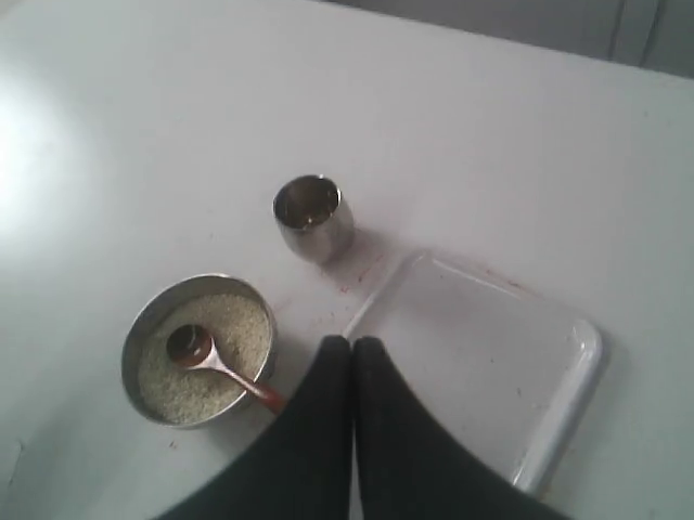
Question: What's the grasp width for the small shiny steel cup at 323,235? Use a full sentence.
Answer: The small shiny steel cup at 323,235 is approximately 7.1cm in width.

Question: What distance separates the small shiny steel cup at 323,235 from the camera? Use a full sentence.
Answer: The distance between the camera and the small shiny steel cup at 323,235 comes out to 52.3cm.

Question: How far away from the viewer does the off-white uncooked rice sit? Use a full sentence.
Answer: The range from the camera to the off-white uncooked rice is 46.9cm.

